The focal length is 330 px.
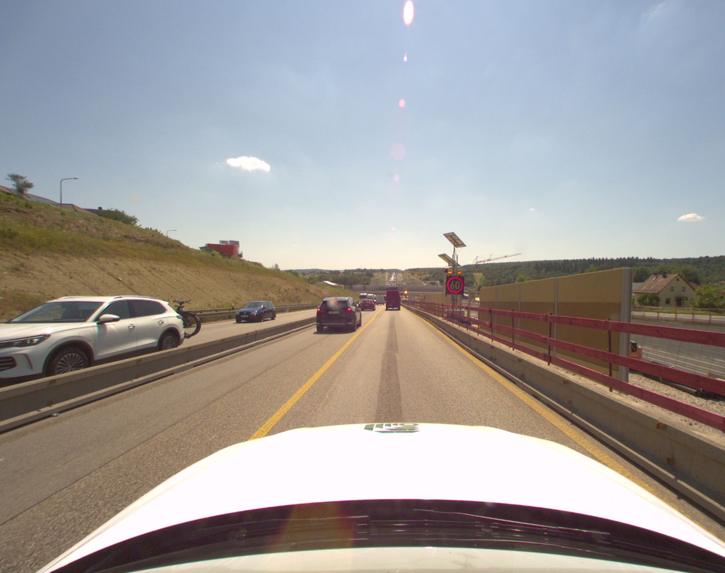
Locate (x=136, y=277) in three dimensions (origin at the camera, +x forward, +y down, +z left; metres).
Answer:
(28.90, -0.70, 18.25)

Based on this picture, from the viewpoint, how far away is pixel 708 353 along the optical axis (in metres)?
28.5

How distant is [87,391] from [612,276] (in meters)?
15.3

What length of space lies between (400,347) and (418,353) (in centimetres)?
119

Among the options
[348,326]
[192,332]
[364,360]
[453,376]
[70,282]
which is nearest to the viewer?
[453,376]

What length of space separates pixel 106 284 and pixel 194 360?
21.7 m

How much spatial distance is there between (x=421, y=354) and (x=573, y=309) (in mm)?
10157

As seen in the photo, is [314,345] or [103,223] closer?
[314,345]

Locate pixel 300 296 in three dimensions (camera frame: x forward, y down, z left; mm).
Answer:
(70992, 2092, 12462)

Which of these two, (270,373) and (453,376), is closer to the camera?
(453,376)

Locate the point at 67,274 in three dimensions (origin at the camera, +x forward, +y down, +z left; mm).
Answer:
(22787, -708, 18559)

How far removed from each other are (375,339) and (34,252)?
24.1 metres

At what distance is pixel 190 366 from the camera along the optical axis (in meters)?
7.76

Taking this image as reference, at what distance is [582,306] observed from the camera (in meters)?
14.0

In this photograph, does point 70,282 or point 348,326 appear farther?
point 70,282

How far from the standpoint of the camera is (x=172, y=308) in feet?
31.1

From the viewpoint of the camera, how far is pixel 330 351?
972cm

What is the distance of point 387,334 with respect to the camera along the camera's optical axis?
13878 mm

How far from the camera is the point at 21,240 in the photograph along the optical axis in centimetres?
2300

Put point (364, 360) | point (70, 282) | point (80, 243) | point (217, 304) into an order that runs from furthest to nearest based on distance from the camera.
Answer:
point (217, 304) > point (80, 243) > point (70, 282) > point (364, 360)

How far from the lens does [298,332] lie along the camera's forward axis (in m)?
15.5

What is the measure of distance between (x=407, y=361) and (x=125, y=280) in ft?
88.7

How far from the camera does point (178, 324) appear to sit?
30.9 feet
